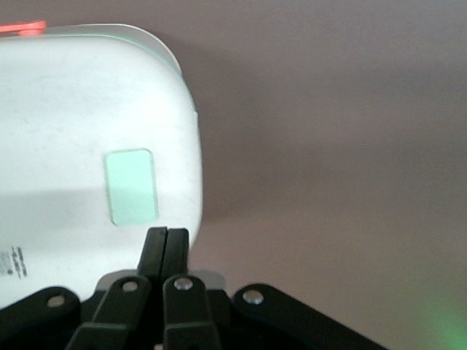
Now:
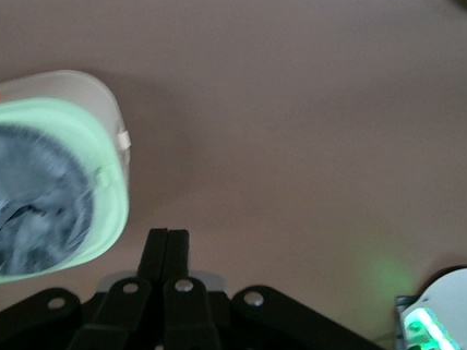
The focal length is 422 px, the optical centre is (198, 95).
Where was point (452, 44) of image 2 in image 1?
out of view
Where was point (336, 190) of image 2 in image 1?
[424, 226]
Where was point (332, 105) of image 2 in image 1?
[438, 118]
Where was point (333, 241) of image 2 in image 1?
[408, 289]
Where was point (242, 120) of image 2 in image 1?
[327, 122]
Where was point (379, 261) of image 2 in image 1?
[459, 322]
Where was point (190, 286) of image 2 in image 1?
on the gripper
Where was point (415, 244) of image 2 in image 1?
out of view
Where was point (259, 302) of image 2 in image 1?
on the gripper
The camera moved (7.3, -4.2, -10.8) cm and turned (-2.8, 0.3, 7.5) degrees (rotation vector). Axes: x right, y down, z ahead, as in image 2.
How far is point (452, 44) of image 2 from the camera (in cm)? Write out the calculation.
Same point in image 1: out of view, so can't triangulate
Estimated depth ≈ 53.5 cm
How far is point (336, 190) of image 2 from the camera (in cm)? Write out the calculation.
Same point in image 1: (424, 226)
Lens distortion: small
With the camera's turn undone = (424, 226) rotated by (2.8, -0.3, -7.5) degrees = (432, 174)
Disparity in x = 432 - 336 = 96 px
Pixels from centre = 432 - 198 = 234 px
Depth = (focal length × move right - pixels from centre × move ahead) / disparity = (422 × 7.3 - 234 × (-10.8)) / 96 = (3080.6 - (-2527.2)) / 96 = 5607.8 / 96 = 58.4 cm
